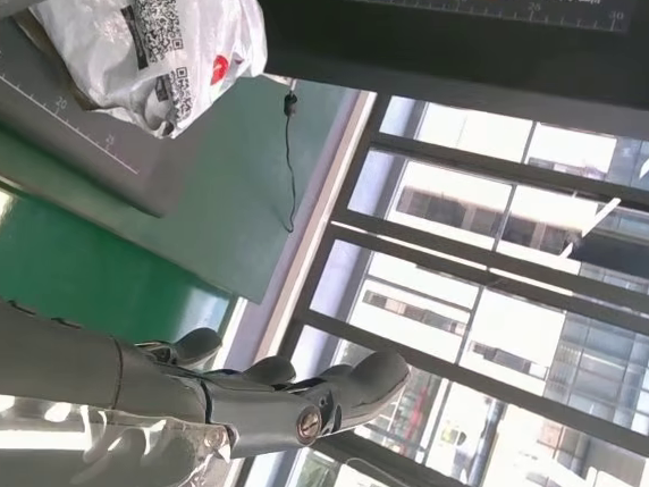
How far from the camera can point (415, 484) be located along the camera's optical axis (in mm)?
2218

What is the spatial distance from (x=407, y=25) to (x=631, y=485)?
7.574 ft

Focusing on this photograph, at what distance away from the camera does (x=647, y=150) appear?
2.435 meters

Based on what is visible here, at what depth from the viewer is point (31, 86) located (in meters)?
0.245

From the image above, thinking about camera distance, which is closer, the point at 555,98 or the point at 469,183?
the point at 555,98

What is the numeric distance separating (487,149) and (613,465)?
5.041ft

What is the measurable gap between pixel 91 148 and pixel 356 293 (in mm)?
2339

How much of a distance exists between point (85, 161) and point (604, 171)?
2.627 meters

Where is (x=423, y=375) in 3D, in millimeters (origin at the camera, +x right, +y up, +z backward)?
(464, -627, -2372)

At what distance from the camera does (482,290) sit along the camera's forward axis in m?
2.434

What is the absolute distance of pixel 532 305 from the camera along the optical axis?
2.353 m

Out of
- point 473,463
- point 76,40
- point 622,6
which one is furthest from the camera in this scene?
point 473,463

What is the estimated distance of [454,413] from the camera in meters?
2.285

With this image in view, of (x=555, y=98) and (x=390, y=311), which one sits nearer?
(x=555, y=98)

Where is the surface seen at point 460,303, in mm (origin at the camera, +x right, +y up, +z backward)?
(649, -293, -2441)

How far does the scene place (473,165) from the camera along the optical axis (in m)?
2.630

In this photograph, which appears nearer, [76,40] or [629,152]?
[76,40]

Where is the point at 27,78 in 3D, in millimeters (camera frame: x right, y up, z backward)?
(-156, 87, -242)

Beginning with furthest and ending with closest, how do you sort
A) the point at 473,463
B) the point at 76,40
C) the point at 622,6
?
the point at 473,463 > the point at 622,6 > the point at 76,40

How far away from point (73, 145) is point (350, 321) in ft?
7.672

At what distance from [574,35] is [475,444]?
2.222 meters

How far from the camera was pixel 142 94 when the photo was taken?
0.818 feet

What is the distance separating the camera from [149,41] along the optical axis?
236 millimetres
